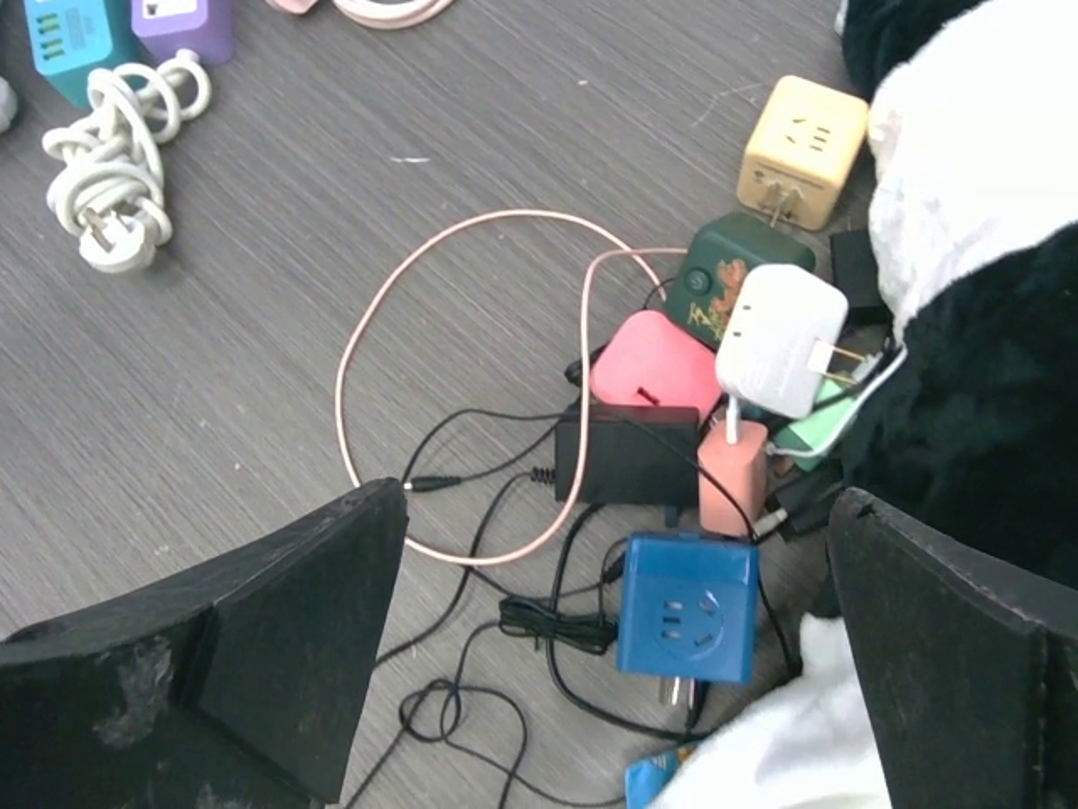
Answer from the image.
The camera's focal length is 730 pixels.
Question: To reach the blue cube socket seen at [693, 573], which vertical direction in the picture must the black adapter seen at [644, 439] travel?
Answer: Down.

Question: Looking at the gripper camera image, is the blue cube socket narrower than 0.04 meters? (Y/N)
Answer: N.

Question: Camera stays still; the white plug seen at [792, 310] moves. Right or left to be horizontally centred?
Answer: Left.

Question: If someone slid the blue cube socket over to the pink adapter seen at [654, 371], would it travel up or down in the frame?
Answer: Up.

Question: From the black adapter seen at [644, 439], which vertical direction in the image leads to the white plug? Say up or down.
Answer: Up.

